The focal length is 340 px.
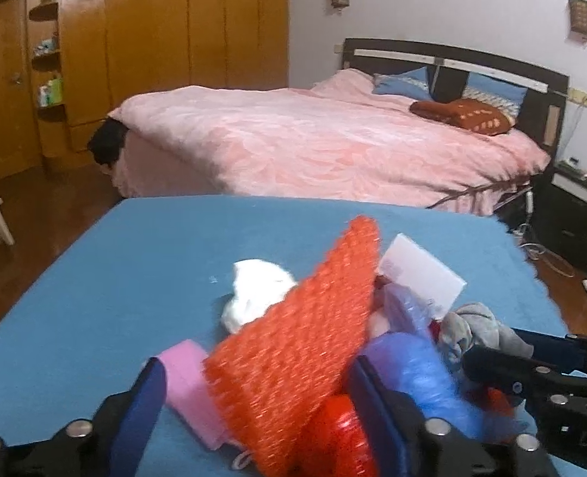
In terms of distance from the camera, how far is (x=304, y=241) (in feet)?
1.223

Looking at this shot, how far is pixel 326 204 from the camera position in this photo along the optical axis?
0.468 meters

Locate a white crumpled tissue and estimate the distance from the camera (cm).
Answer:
(257, 289), 22.8 cm

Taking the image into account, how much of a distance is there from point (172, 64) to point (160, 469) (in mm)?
3165

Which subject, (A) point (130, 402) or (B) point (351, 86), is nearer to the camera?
(A) point (130, 402)

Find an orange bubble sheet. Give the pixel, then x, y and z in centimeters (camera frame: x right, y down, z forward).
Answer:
(300, 338), at (0.3, 4.1, 13.3)

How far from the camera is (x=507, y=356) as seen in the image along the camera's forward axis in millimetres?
126

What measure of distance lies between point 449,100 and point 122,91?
2.567m

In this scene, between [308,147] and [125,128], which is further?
[125,128]

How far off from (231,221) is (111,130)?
1391mm

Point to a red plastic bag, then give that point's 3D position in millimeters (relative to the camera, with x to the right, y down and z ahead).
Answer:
(323,469), at (15, 96, 115)

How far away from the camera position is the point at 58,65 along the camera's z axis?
2088 mm

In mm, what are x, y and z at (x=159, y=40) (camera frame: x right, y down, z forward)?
(-1119, -1801, 2412)

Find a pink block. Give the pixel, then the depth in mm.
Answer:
(192,391), 170 mm

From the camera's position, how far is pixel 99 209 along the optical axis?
1.673 meters

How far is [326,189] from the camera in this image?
60.0 centimetres

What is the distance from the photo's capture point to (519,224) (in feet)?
4.842

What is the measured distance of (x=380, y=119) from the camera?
3.887ft

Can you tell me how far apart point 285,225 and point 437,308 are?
240 mm

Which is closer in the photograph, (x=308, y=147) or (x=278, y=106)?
(x=308, y=147)

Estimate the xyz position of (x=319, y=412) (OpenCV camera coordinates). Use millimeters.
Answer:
(12, 72, 127)
